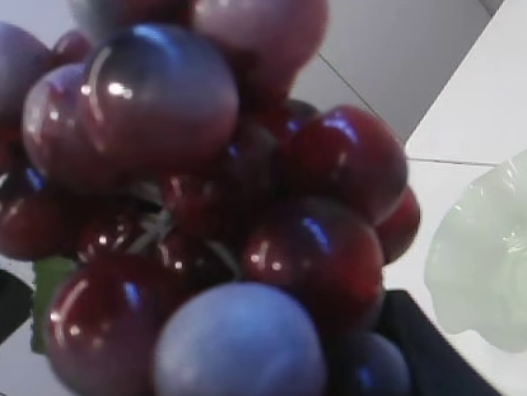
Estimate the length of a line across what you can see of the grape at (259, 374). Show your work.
Physical span ≈ 1.8 cm
Opposite edges: (155, 374), (323, 374)
Span in pixels = 323 − 155 = 168 px
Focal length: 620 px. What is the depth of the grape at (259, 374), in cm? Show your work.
Distance from the camera = focal length × physical span ÷ span in pixels = 620 × 1.8 ÷ 168 = 6.6 cm
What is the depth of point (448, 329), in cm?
54.9
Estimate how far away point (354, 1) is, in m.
1.302
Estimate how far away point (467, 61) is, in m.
0.948
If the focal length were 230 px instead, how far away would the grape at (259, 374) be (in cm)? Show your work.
Distance from the camera = focal length × physical span ÷ span in pixels = 230 × 1.8 ÷ 168 = 2.5 cm
